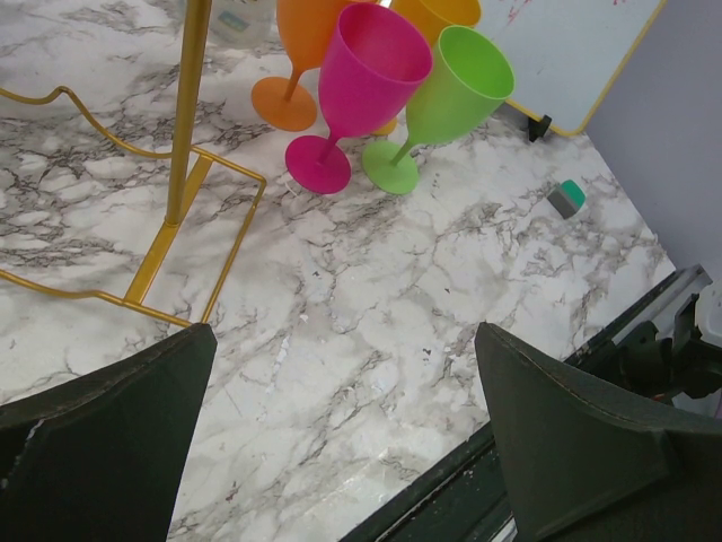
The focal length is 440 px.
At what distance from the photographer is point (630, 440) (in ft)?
0.21

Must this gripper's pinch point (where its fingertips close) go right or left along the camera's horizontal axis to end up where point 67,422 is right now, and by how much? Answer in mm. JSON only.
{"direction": "left", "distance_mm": 44}

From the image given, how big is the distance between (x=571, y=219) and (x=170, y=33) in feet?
1.87

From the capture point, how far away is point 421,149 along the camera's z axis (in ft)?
1.85

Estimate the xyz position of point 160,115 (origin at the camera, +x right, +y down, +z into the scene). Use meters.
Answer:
(-0.197, -0.156, 0.425)

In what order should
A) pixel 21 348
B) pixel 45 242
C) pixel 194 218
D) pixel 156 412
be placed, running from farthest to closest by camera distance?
pixel 194 218, pixel 45 242, pixel 21 348, pixel 156 412

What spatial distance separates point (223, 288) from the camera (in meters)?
0.39

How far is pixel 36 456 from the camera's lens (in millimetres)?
68

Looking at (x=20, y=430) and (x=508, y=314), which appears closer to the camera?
(x=20, y=430)

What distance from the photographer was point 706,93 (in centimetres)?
65.0

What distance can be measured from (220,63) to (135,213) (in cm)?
20.8

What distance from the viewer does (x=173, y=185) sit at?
28.5cm

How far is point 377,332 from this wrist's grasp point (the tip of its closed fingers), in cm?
29.1

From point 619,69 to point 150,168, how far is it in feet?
2.10

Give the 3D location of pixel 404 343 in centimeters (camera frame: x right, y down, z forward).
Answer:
(4.0, 6.8, 44.6)

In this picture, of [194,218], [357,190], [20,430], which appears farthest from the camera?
[357,190]

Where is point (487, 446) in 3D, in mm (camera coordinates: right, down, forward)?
(124, 171, 443)

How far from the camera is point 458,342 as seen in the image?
1.559ft

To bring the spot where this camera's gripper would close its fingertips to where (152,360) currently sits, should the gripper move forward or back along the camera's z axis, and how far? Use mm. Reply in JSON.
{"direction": "back", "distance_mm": 42}

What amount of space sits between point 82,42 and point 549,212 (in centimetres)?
59.1

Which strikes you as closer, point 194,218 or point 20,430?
point 20,430

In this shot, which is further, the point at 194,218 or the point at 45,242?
the point at 194,218

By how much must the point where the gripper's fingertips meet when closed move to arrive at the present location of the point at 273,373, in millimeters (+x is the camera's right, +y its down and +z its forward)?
(-71, 64, 230)

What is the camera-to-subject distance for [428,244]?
0.51 metres

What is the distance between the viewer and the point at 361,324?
43.3 cm

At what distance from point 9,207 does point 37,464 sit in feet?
1.19

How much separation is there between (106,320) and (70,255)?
60 mm
